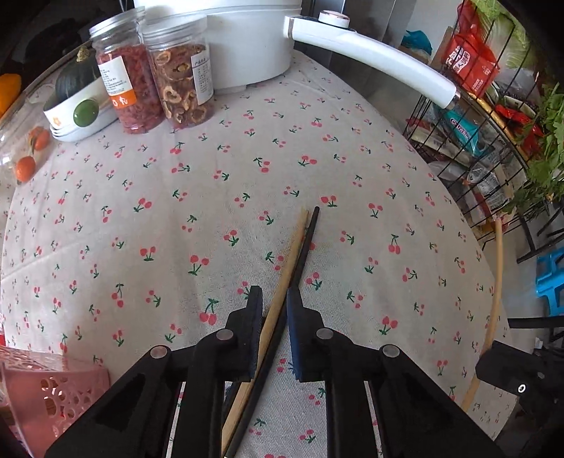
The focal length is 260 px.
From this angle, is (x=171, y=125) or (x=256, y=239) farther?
(x=171, y=125)

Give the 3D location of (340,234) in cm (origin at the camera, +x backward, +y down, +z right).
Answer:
(-16.4, -0.3, 5.1)

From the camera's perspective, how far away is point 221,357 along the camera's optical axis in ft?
0.204

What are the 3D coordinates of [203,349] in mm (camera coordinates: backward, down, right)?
(-63, 37, -24)

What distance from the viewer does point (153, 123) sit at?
0.194m

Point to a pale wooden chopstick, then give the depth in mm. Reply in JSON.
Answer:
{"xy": [282, 278], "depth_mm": 146}

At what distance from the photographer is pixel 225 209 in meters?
0.165

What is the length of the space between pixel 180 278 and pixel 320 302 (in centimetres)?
9.9

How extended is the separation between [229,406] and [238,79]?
12.51 inches

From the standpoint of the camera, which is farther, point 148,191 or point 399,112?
point 399,112

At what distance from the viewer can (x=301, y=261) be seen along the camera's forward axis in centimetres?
15.3

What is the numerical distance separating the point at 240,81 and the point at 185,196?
0.167 m

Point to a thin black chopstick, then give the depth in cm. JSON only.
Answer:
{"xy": [306, 247], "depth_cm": 15.8}

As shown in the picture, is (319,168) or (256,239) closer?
(256,239)

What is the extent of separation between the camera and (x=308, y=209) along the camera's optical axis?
0.171 meters

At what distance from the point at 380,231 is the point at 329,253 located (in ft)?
0.174

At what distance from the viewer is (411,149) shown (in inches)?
8.80

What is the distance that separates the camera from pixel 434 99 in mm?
156

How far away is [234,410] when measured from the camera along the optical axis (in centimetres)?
10.3
